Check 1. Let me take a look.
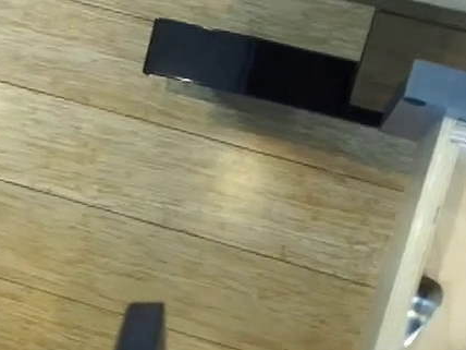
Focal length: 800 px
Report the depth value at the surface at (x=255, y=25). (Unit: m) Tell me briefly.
Maybe 1.21 m.
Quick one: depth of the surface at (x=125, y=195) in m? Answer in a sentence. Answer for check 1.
It's 1.23 m away.
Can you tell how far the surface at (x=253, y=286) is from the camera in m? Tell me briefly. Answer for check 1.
Roughly 1.21 m.
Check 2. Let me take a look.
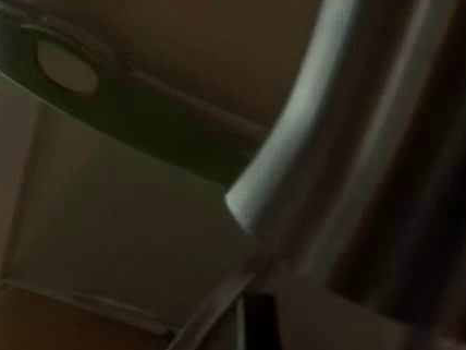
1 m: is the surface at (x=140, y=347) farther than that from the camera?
No
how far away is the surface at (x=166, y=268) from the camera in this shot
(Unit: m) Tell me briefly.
0.79 m or so.
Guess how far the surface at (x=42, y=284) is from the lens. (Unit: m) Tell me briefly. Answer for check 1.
Maybe 1.24 m.
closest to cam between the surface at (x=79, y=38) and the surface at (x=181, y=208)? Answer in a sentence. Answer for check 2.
The surface at (x=79, y=38) is nearer.
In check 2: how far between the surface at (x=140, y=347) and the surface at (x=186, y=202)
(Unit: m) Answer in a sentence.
I'd say 0.15 m.
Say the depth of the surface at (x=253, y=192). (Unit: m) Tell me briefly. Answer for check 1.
Approximately 1.21 m.
